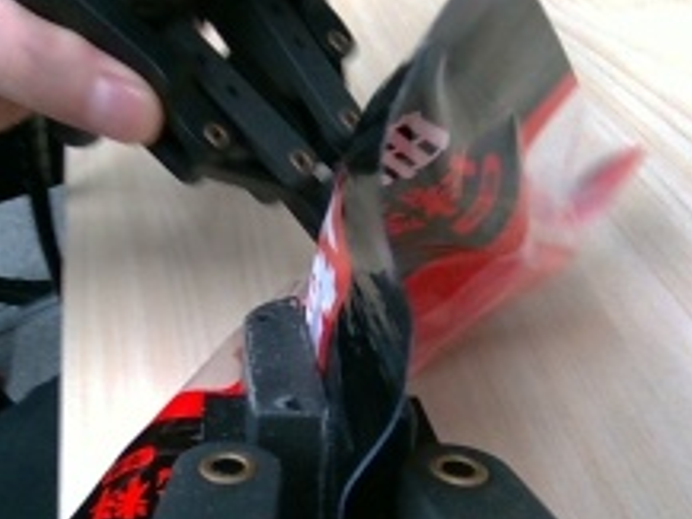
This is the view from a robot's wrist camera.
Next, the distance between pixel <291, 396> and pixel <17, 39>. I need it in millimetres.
approx 127 mm
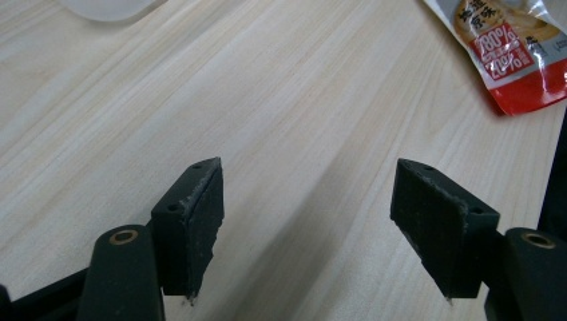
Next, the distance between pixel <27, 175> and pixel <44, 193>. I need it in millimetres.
approx 11 mm
